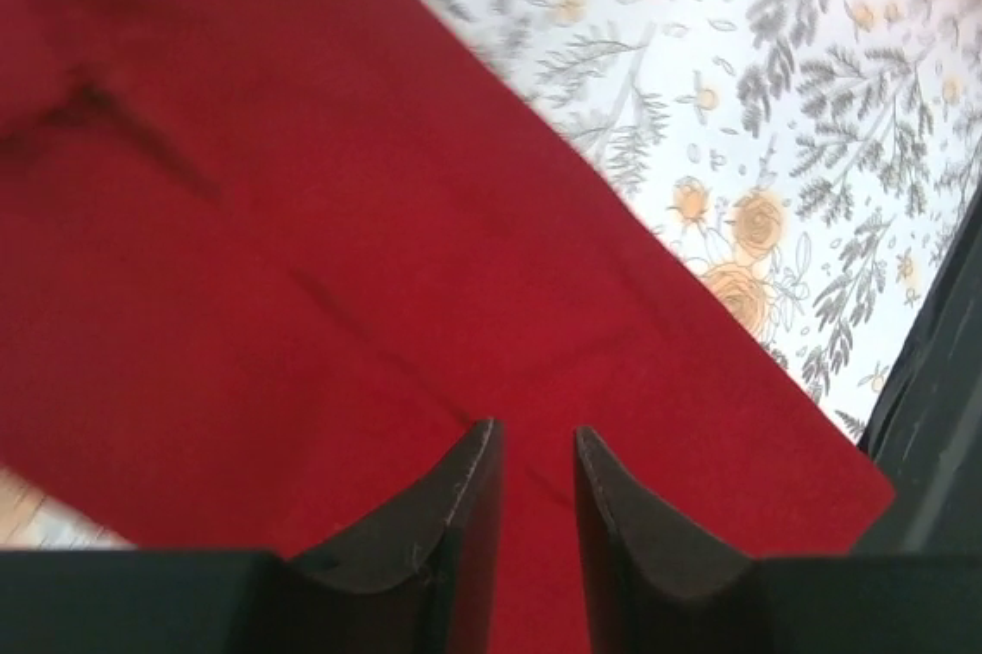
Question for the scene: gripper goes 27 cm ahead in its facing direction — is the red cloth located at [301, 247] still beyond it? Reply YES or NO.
NO

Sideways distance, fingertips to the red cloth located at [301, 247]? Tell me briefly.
9.0 cm left or so.

